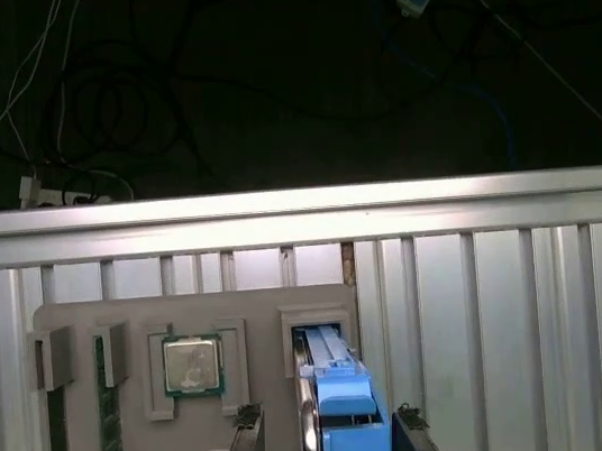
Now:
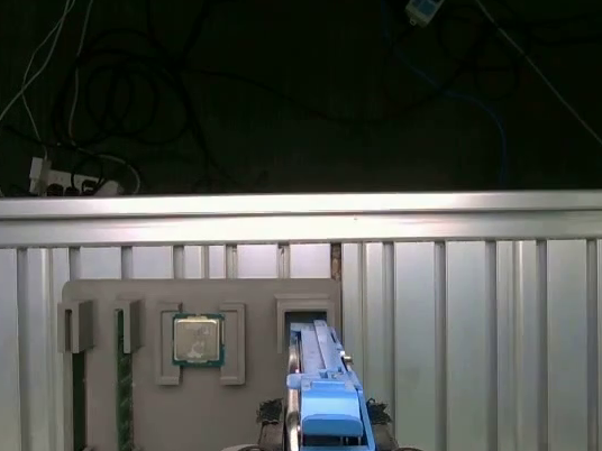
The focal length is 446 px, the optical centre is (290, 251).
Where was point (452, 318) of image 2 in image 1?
[486, 320]
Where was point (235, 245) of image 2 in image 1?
[231, 251]
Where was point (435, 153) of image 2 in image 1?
[437, 146]
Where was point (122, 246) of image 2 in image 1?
[102, 261]
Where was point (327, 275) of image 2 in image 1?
[338, 280]
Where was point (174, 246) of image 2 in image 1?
[161, 257]
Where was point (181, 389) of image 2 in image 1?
[176, 425]
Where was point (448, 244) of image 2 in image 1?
[476, 235]
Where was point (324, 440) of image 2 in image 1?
moved
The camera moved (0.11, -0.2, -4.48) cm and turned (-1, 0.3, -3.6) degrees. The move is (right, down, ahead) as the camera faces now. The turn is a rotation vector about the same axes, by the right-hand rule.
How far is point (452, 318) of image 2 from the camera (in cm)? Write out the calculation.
In image 1: (486, 320)
Lens distortion: small
With the camera's turn undone = (486, 320) rotated by (1, -0.3, 3.6) degrees = (478, 324)
Parallax in x = 478 - 452 = 26 px
Pixels from centre = 478 - 290 = 188 px
Depth = (focal length * move right - pixels from centre * move ahead) / parallax = (446 * 0.11 - 188 * (-4.48)) / 26 = (49.06 - (-842.24)) / 26 = 891.3 / 26 = 34.3 cm
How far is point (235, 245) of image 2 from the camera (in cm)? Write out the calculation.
In image 1: (231, 251)
Lens distortion: small
With the camera's turn undone = (231, 251) rotated by (1, -0.3, 3.6) degrees = (229, 239)
Parallax in x = 229 - 235 = -6 px, too small to triangulate
Estimated depth ≈ 33.6 cm
